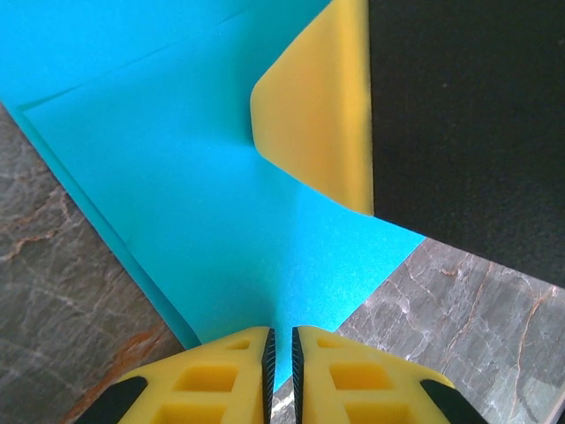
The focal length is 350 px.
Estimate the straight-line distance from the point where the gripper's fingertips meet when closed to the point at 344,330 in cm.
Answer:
2.7

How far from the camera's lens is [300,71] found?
6.2cm

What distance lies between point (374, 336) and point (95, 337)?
8.8cm

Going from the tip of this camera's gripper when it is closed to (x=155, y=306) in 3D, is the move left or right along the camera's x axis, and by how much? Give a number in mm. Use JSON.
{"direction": "left", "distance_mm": 29}

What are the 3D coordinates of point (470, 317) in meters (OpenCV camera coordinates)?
(0.086, 0.047, 0.155)

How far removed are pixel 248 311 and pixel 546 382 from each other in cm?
22.5

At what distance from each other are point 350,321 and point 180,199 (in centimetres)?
6.9

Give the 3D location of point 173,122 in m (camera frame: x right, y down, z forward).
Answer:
(-0.023, -0.020, 0.075)

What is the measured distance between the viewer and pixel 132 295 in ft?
0.246

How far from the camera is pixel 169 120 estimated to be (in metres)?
0.075

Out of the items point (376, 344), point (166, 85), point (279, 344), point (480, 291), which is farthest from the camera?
point (480, 291)

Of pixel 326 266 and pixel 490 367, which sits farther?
pixel 490 367

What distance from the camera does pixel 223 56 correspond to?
0.080m

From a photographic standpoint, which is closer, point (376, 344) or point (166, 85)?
point (166, 85)

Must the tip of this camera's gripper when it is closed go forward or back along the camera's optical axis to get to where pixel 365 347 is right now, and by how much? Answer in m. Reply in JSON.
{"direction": "back", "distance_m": 0.017}

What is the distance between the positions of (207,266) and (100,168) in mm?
32

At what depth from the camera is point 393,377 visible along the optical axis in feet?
0.212

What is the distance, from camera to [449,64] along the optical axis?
0.155ft

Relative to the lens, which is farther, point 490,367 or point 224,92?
point 490,367

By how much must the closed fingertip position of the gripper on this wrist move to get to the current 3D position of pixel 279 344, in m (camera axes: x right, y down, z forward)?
(-0.001, 0.002, 0.004)

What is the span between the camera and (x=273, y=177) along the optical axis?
9.1 centimetres

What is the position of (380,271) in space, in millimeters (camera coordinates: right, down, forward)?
(35, 20, 117)

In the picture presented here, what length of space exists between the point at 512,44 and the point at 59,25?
73mm

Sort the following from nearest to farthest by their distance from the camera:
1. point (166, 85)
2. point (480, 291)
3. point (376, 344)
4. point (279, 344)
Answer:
point (166, 85)
point (279, 344)
point (376, 344)
point (480, 291)

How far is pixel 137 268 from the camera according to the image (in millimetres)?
75

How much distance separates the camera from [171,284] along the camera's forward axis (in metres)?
0.079

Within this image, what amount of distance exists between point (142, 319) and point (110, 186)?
0.030m
